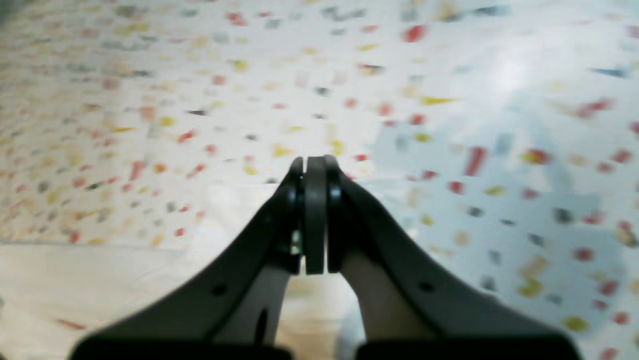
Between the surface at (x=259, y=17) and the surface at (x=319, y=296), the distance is 23.7 centimeters.
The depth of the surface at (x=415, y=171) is 19.0 centimeters.
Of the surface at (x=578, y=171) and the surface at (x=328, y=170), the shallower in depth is the surface at (x=328, y=170).
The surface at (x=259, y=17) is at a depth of 23.7 centimeters.
